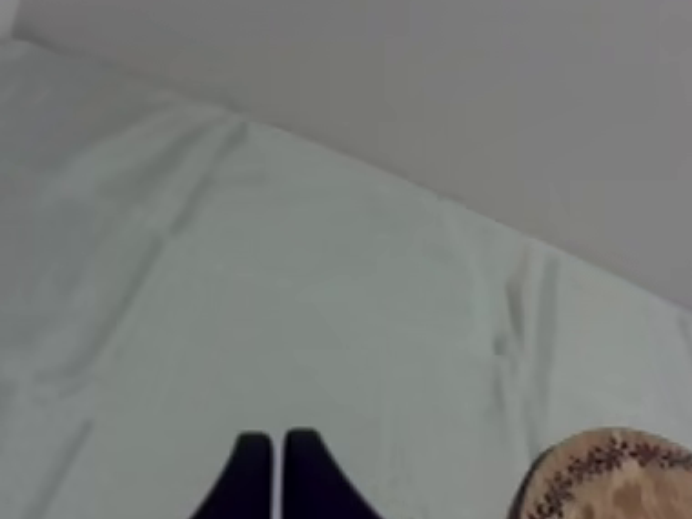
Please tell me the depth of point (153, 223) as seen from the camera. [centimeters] 47.6
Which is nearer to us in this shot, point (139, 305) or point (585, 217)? point (139, 305)
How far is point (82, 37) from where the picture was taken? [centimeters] 64.7
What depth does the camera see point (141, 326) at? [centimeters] 39.2
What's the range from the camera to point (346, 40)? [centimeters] 61.5
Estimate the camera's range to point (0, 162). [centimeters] 47.5
